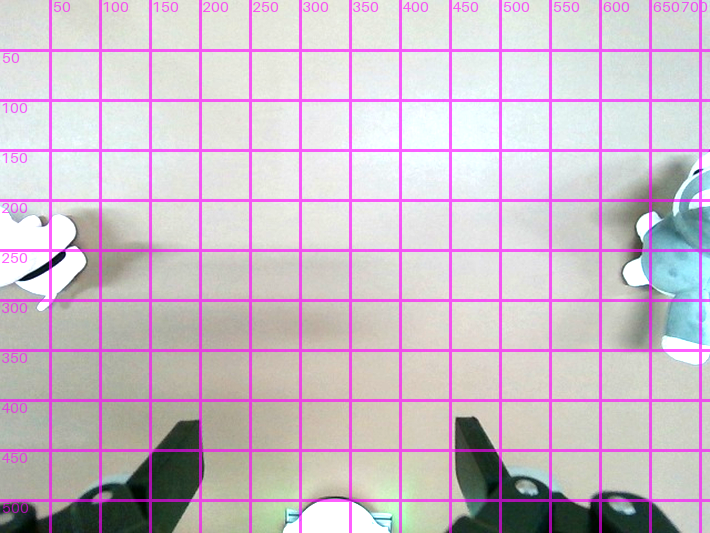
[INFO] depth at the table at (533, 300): 67cm
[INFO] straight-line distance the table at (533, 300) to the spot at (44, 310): 78cm
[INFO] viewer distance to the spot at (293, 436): 72cm
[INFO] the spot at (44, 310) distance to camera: 69cm
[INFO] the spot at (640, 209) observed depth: 64cm
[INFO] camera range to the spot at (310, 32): 61cm
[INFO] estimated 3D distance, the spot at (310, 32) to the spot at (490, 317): 50cm
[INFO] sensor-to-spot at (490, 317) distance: 67cm
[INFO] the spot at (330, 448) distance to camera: 73cm
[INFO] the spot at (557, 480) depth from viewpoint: 72cm
